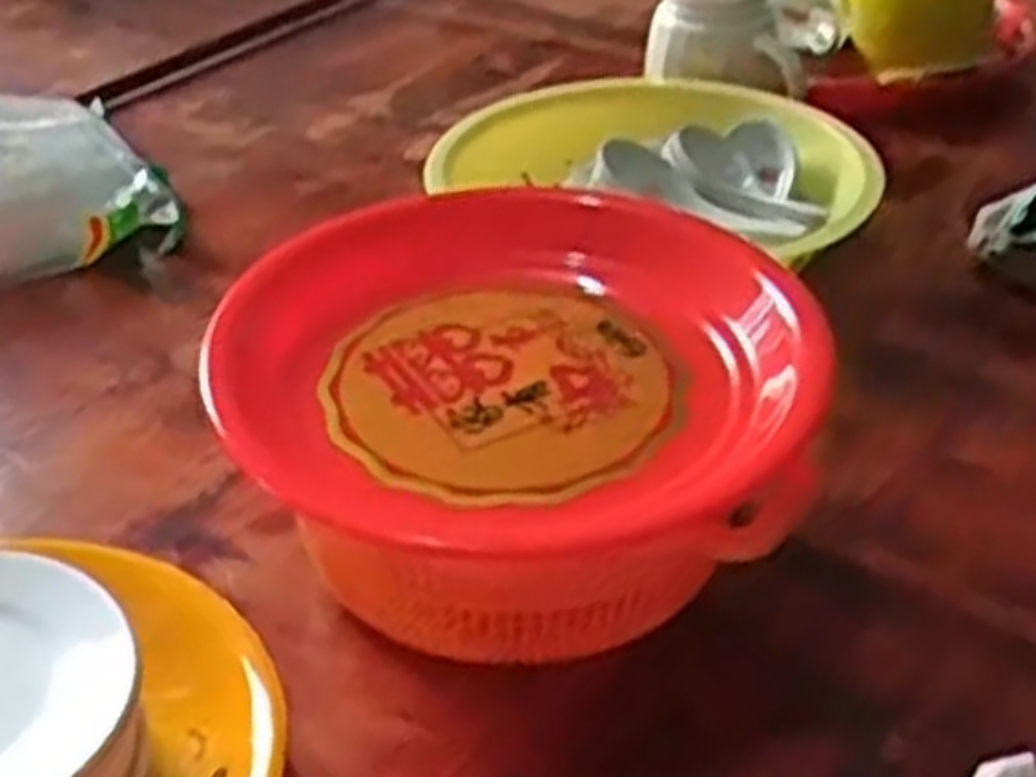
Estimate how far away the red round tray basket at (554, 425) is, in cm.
63.5
